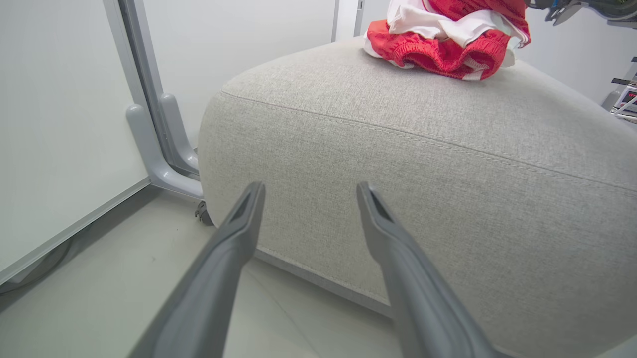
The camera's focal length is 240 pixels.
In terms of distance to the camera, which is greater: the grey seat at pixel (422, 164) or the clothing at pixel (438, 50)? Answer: The clothing
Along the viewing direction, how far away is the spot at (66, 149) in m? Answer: 0.384 m
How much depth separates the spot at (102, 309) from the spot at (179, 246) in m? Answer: 0.112 m
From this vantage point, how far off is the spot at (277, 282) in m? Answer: 0.447 m
